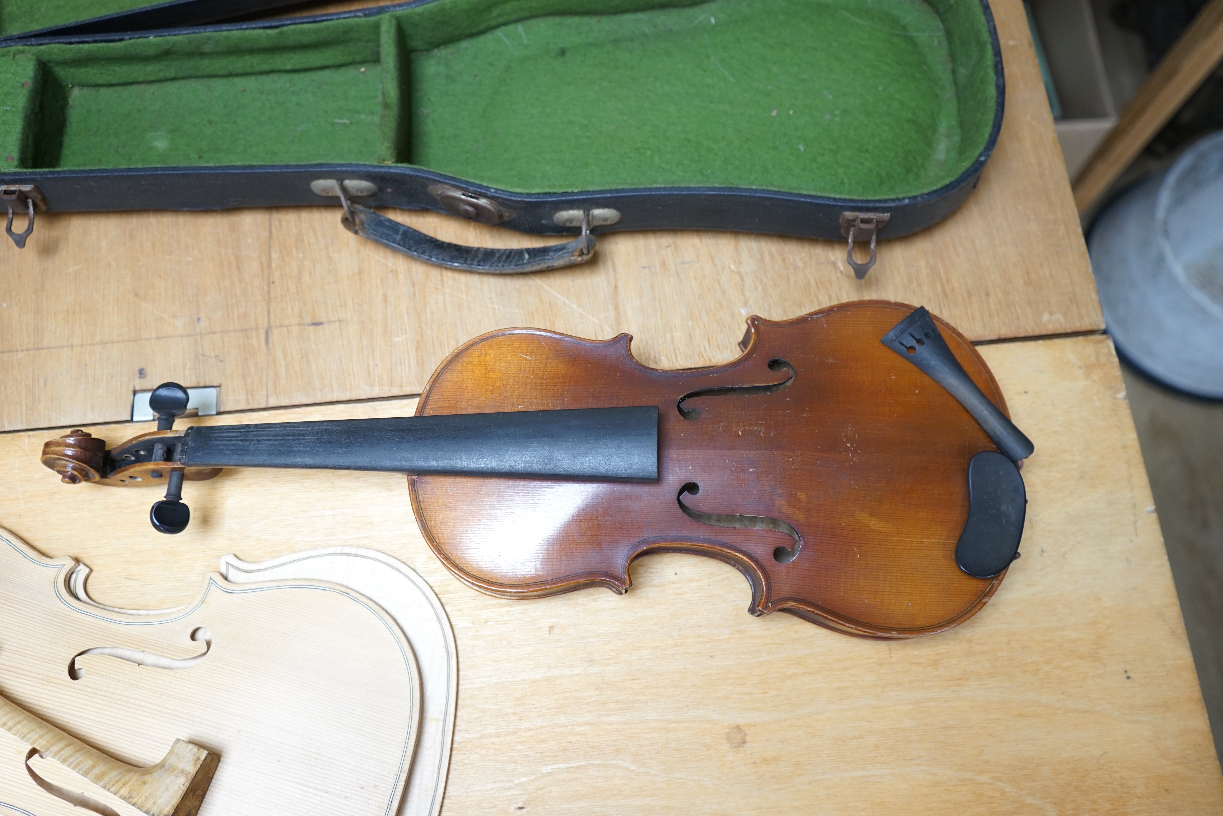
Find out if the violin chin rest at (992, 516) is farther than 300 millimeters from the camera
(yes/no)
yes
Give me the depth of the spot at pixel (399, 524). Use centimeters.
Depth: 69.5 centimeters.
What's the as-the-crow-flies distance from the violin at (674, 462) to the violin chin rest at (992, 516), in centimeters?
18.5 centimeters
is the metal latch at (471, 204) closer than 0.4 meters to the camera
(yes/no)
no
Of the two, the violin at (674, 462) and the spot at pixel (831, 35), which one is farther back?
The spot at pixel (831, 35) is further away.
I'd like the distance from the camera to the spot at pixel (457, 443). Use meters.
It's 0.627 meters away.
